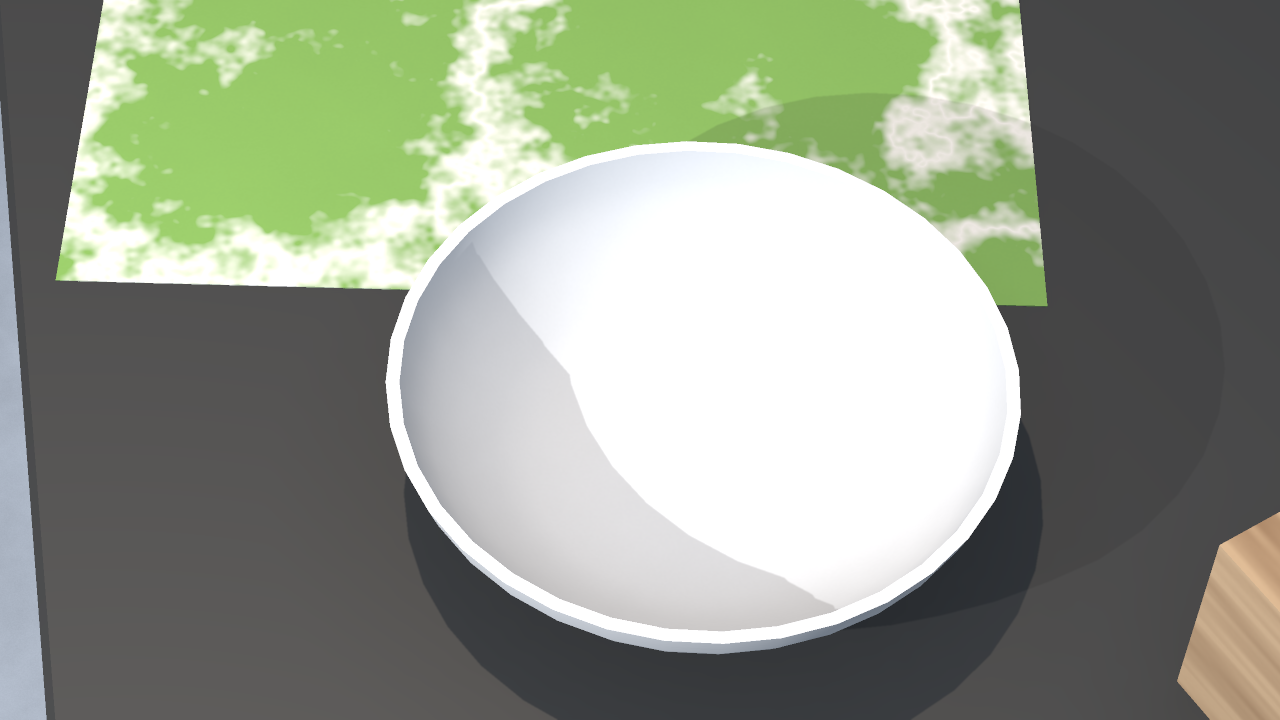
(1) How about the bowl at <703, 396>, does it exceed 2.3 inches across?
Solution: yep
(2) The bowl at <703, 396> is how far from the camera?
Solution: 27.3 inches
